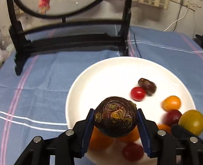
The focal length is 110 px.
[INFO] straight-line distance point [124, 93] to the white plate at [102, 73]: 2.6 in
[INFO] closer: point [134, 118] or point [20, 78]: point [134, 118]
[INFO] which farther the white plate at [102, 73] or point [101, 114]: the white plate at [102, 73]
